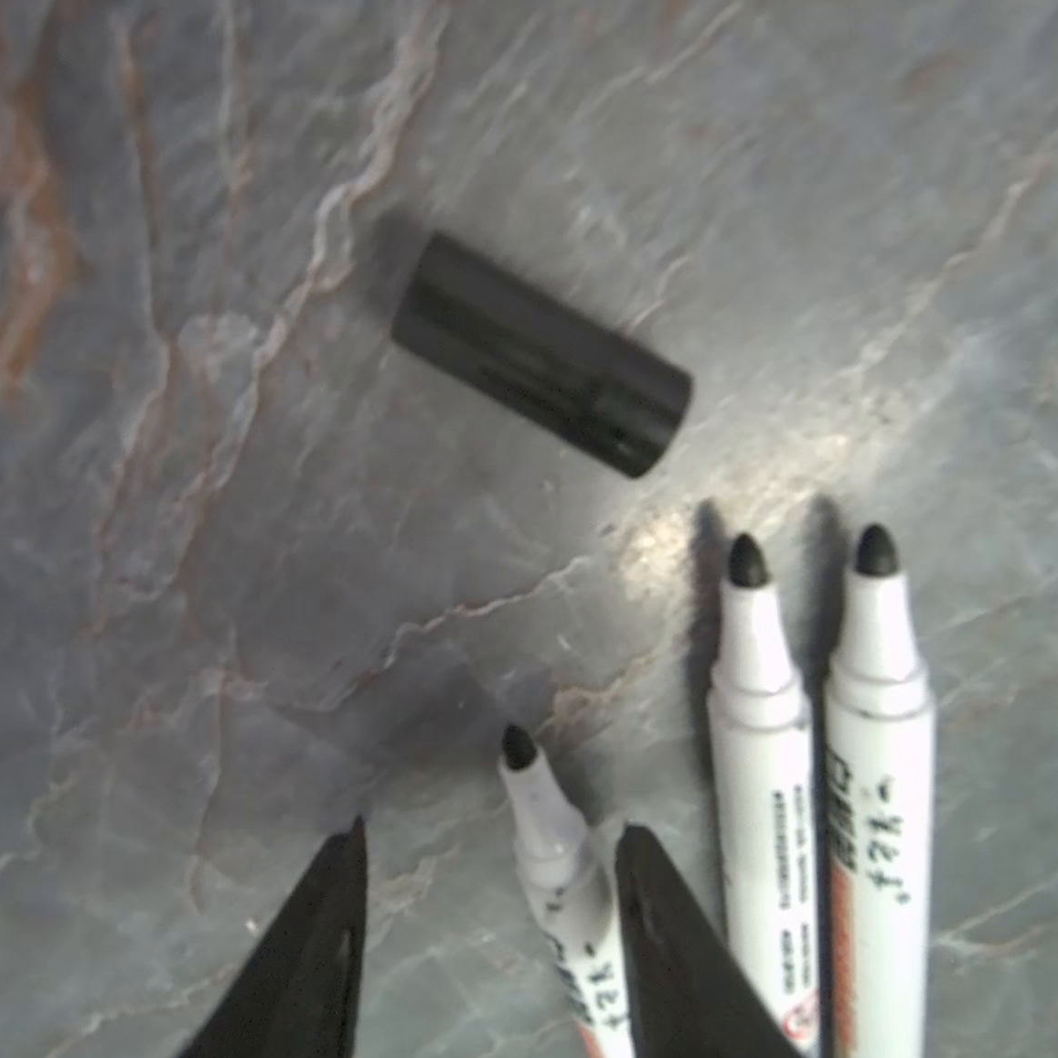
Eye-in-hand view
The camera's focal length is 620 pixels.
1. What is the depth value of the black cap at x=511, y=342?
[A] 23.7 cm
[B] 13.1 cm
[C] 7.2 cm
[C] 7.2 cm
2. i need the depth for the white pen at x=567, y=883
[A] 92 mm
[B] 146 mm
[A] 92 mm
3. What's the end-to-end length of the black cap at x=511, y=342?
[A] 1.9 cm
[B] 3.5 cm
[B] 3.5 cm
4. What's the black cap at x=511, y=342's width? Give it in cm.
1.3 cm
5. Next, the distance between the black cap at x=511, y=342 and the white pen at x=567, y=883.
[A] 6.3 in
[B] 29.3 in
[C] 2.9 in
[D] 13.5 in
[C] 2.9 in
